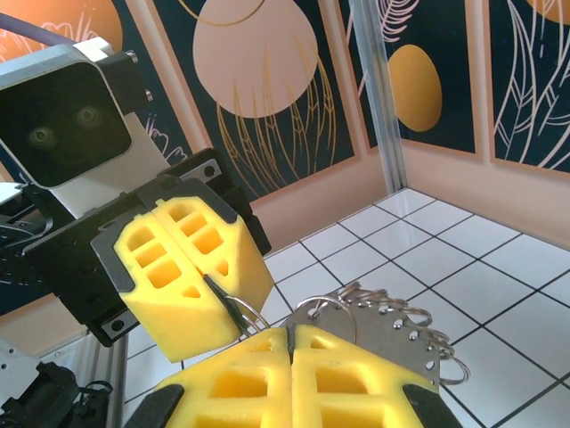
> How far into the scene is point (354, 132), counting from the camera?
Roughly 82.8 centimetres
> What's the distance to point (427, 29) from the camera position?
Roughly 62.6 centimetres
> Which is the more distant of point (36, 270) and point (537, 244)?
Point (537, 244)
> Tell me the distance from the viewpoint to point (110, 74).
Roughly 14.0 centimetres
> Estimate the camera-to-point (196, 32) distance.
Roughly 64.5 centimetres
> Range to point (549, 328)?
Roughly 43.2 centimetres
